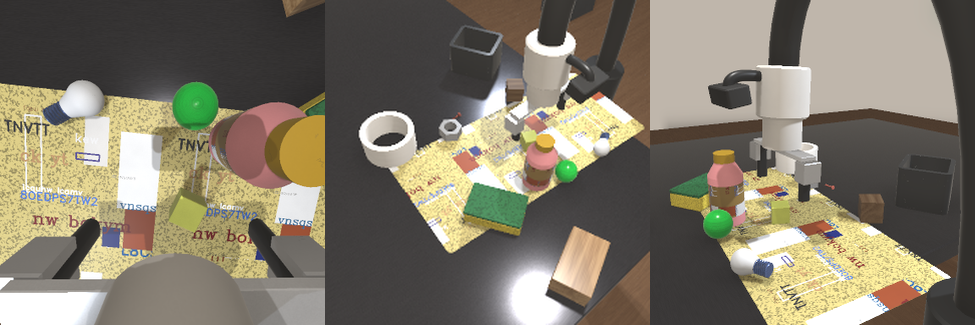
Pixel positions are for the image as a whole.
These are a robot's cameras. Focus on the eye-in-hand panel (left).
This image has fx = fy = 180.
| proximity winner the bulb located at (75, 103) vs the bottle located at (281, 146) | The bottle. |
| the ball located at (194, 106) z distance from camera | 13.5 cm. |
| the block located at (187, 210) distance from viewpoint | 16.1 cm. |
